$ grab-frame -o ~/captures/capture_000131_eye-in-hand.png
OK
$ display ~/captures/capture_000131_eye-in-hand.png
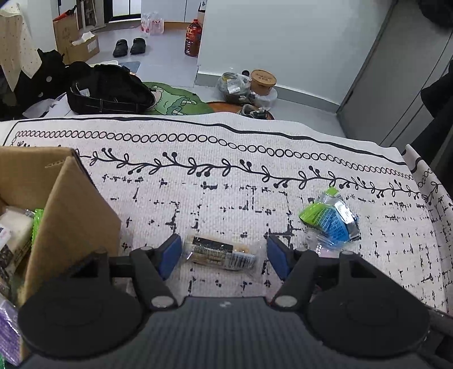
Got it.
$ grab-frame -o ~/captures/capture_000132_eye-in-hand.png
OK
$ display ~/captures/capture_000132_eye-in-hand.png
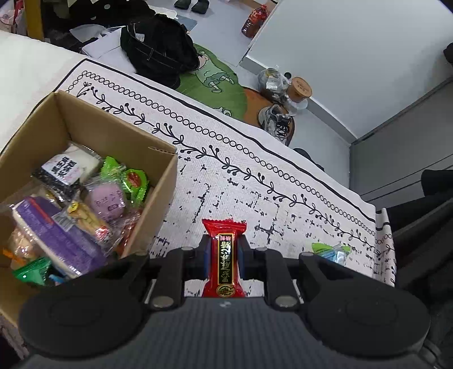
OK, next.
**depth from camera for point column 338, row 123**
Somewhere near 1.167 metres.

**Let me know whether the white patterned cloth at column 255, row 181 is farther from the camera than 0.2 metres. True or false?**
true

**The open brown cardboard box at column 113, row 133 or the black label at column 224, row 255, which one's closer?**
The closer one is the black label.

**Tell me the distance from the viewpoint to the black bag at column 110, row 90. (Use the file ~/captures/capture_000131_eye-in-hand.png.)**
The black bag at column 110, row 90 sits about 0.698 metres away.

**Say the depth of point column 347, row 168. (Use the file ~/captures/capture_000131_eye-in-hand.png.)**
0.220 metres, roughly.

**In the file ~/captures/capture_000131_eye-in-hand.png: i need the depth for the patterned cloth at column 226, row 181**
I'd estimate 0.192 metres.

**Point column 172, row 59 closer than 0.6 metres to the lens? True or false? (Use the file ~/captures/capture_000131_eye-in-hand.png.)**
false

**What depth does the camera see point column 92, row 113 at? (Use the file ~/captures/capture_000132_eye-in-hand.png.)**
I'd say 0.156 metres.

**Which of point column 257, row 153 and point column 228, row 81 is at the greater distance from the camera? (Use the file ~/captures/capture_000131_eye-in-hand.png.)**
Point column 228, row 81.

